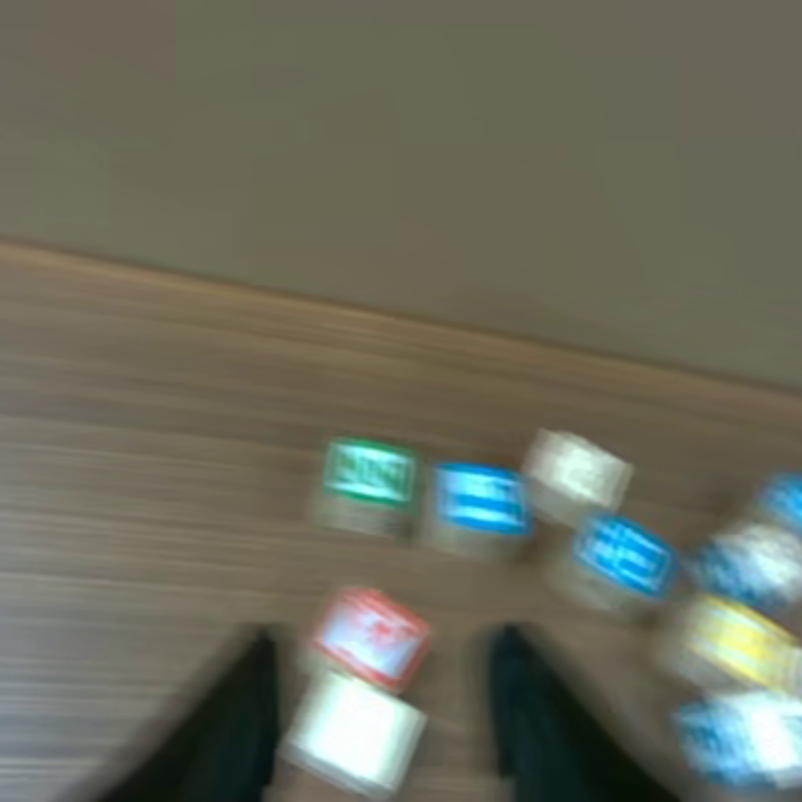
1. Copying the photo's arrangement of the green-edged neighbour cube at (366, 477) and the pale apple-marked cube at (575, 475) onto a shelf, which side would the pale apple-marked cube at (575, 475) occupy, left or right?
right
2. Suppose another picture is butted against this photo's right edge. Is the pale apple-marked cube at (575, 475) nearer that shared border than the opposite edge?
yes
